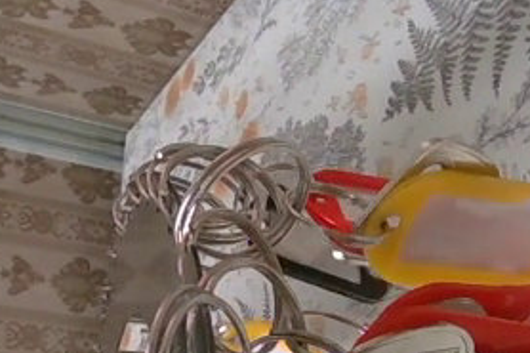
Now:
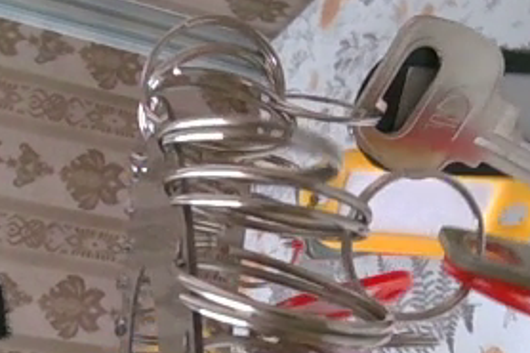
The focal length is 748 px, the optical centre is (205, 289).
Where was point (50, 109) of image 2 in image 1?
out of view
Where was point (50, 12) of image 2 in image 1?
out of view
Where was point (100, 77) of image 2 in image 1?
out of view
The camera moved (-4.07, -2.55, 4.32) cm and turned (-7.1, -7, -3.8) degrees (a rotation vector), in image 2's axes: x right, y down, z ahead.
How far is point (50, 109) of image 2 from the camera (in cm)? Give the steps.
Match in image 1: out of view, so can't triangulate
Depth by eye ≈ 81.4 cm
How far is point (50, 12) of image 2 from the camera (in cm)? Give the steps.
Match in image 1: out of view, so can't triangulate
Depth by eye ≈ 80.3 cm
